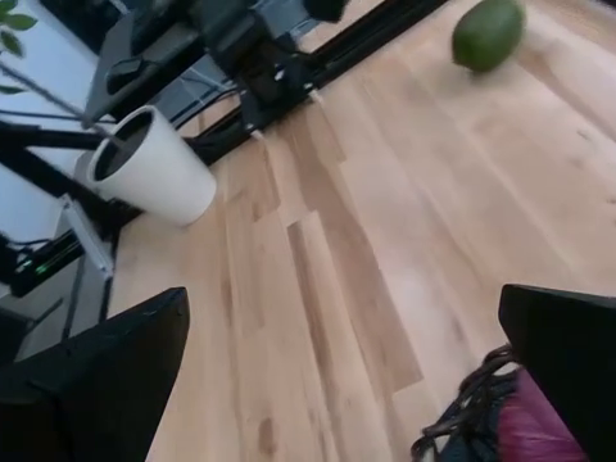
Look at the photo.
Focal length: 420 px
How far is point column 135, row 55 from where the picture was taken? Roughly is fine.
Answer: Maybe 100 cm.
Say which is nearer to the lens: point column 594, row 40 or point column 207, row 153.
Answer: Point column 594, row 40 sits closer.
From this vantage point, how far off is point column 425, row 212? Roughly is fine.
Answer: That's 40 cm.
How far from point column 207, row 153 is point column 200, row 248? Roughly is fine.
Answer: It comes to 18 cm.
